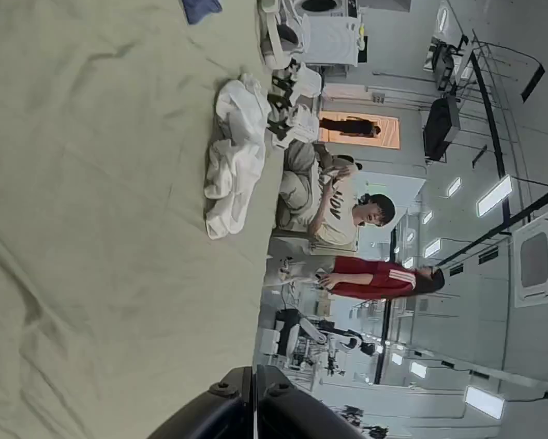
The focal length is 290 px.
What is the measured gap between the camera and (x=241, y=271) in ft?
2.723

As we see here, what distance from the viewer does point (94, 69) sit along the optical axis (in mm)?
251

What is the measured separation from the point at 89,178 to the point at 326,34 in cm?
274.5

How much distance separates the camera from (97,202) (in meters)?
0.285

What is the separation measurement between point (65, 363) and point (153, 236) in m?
0.214

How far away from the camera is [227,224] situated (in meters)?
0.580

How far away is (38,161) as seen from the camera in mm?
201

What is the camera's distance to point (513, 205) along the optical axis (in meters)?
4.208

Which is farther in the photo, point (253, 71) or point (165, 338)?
point (253, 71)

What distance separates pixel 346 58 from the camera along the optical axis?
2578mm

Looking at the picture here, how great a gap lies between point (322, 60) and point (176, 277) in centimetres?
282.4

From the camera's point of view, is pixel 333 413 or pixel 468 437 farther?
pixel 468 437

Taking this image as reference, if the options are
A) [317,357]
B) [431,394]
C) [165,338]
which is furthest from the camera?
[431,394]

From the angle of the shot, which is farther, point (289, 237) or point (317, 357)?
point (317, 357)

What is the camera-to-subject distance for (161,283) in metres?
0.421

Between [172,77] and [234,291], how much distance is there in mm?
557

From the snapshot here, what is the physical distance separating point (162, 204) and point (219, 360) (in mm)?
453

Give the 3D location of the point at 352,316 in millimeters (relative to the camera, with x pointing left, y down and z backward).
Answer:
(-1957, 2364, -6873)

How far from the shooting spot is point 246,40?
0.711m

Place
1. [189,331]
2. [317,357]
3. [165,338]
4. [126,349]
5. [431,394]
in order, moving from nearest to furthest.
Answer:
[126,349] → [165,338] → [189,331] → [317,357] → [431,394]

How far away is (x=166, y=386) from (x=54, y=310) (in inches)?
11.18

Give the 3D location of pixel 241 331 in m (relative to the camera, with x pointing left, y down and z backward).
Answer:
(0.097, 0.340, -0.853)

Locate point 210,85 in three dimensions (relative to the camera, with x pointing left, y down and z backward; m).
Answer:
(0.121, -0.266, -0.535)
